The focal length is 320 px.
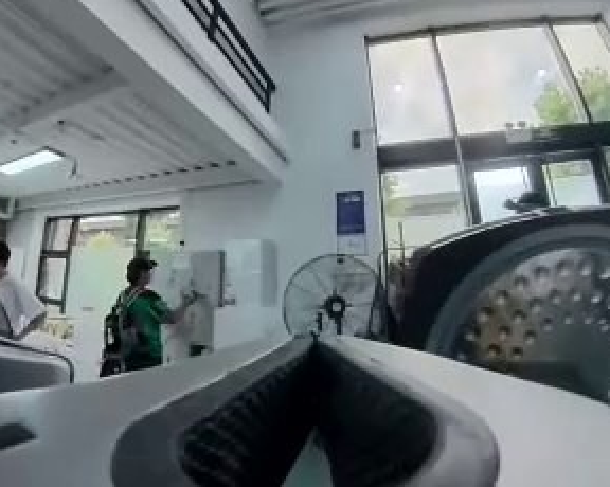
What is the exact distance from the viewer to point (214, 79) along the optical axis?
81.86 inches

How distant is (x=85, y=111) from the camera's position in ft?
7.594

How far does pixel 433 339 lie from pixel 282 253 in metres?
3.125

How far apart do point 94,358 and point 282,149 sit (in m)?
3.439

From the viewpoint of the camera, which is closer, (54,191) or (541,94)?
(541,94)

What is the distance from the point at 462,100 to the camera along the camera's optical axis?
10.684 ft

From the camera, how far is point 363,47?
11.468 feet

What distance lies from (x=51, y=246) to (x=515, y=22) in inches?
317.73

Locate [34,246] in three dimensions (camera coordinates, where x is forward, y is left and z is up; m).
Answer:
(4.789, 4.750, -0.241)

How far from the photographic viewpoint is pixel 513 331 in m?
0.222

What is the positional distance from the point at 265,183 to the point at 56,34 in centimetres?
242.9

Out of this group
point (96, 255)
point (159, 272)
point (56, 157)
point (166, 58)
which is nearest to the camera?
point (166, 58)

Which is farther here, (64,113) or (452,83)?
(452,83)

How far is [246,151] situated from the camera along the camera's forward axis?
2.702 meters

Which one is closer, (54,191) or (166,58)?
(166,58)

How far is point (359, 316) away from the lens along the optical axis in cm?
289.1

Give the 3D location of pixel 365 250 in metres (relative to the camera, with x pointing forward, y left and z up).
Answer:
(3.106, -0.586, -0.080)

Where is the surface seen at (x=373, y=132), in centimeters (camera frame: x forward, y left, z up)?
(329.4, -75.6, 120.5)

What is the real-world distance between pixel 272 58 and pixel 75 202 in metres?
3.777

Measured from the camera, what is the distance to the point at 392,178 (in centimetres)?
338.4

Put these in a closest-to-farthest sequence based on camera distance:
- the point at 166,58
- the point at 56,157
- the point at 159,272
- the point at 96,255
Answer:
1. the point at 166,58
2. the point at 56,157
3. the point at 159,272
4. the point at 96,255

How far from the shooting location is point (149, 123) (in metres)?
2.632

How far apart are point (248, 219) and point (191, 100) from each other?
174.0cm
